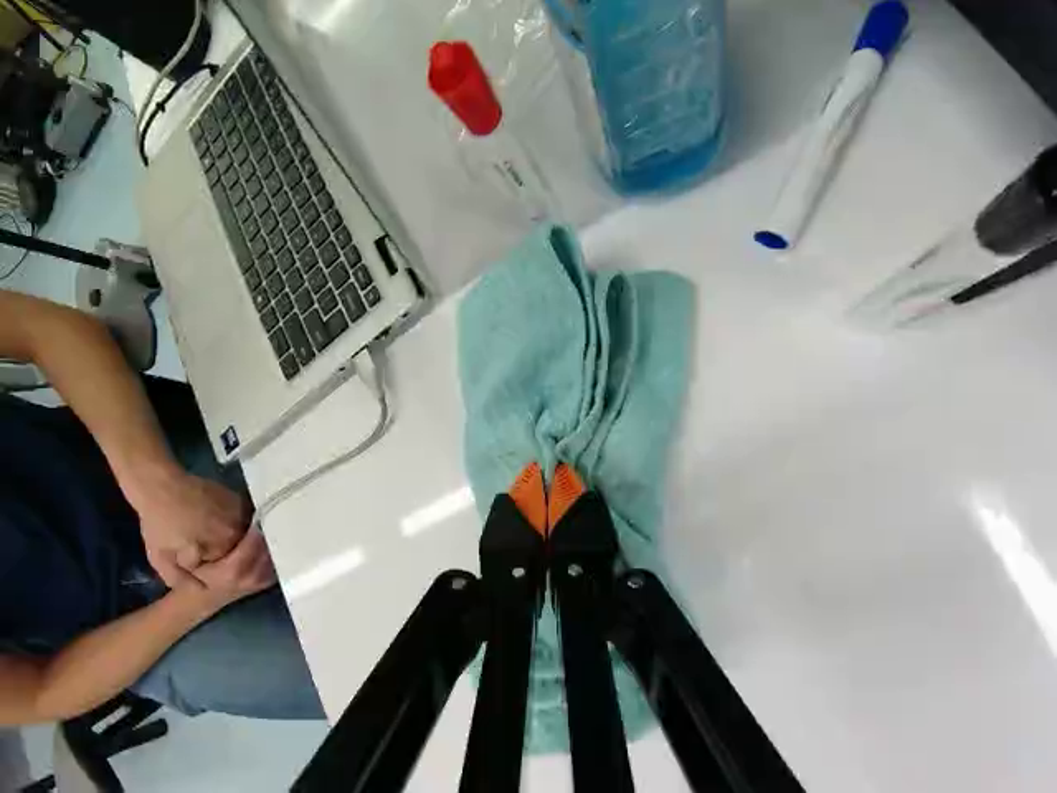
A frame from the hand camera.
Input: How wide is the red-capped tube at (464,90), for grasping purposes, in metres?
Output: Approximately 0.019m.
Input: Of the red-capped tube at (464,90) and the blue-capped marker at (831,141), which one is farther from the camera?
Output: The blue-capped marker.
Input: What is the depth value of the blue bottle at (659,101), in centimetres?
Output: Approximately 15.7cm.
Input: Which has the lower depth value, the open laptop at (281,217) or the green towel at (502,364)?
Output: The green towel.
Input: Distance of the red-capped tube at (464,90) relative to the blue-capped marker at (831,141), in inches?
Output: Approximately 6.6in.
